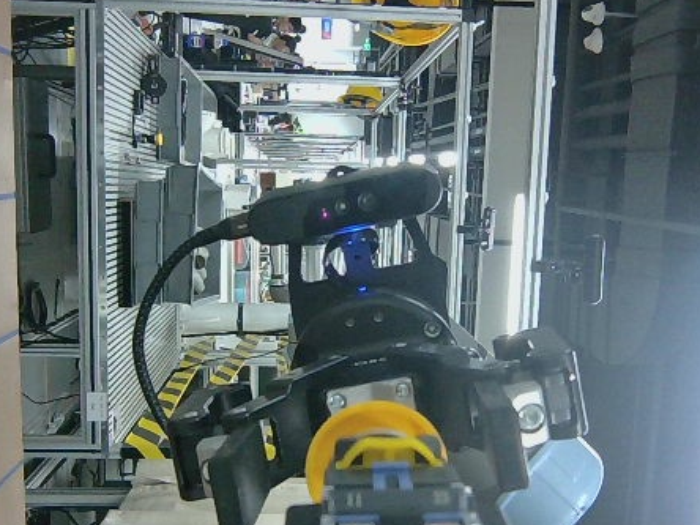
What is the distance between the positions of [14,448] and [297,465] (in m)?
1.136

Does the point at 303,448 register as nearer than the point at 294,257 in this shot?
Yes

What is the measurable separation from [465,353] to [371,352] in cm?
3.2

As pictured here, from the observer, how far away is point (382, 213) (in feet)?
1.068

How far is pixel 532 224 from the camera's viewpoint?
1.447m

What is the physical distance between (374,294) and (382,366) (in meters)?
0.050

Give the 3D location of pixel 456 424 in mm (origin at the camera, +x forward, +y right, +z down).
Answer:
(259, 37, 57)

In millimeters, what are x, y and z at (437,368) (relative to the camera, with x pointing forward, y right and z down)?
(249, 30, 36)

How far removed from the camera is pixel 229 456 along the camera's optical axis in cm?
24.2

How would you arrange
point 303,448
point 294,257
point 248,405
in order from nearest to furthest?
point 303,448 → point 248,405 → point 294,257

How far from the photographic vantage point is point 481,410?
0.691ft

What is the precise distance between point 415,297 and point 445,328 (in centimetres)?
3.7

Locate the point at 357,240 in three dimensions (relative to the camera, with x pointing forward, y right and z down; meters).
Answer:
(0.322, 0.003, -0.010)

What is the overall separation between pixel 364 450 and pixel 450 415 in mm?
91

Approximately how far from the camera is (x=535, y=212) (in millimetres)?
1436

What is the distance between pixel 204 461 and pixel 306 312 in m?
0.073

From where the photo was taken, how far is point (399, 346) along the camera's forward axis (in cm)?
25.9

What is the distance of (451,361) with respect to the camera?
0.245 m

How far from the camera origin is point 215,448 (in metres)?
0.282

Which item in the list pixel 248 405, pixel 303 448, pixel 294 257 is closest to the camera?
pixel 303 448

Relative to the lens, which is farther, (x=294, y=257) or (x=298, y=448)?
(x=294, y=257)

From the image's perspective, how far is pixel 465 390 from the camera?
0.242 m
